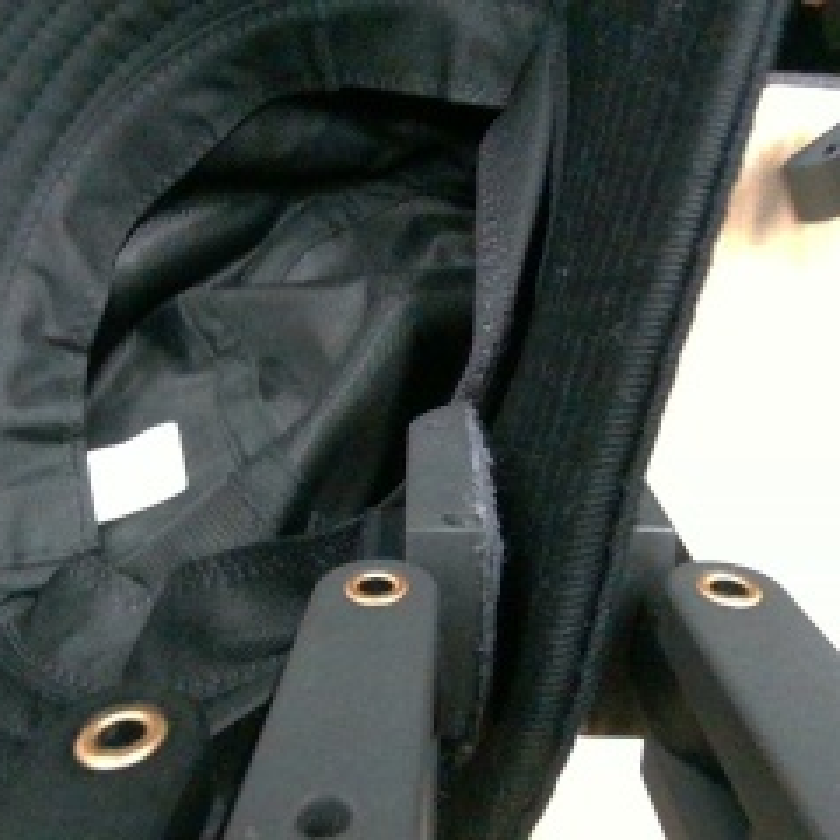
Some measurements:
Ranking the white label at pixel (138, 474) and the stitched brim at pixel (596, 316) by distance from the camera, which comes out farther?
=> the white label
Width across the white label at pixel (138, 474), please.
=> 2.9 centimetres
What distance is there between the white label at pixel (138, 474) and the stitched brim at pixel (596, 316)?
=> 18.3 centimetres
